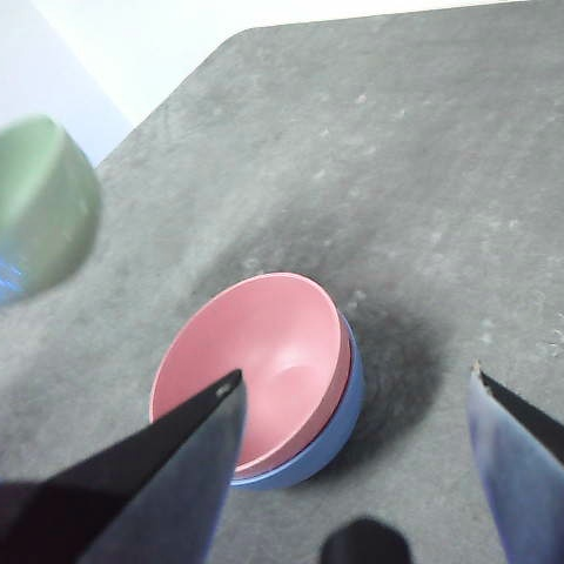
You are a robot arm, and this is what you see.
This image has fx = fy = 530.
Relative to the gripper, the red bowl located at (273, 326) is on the left.
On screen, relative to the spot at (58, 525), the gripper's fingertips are higher.
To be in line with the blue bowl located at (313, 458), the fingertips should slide 0.027 m to the left.
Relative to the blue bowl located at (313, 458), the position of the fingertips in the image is higher.
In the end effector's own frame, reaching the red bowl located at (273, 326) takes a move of 0.067 m to the left, 0.116 m down and 0.268 m forward.
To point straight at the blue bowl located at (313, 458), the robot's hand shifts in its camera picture down.
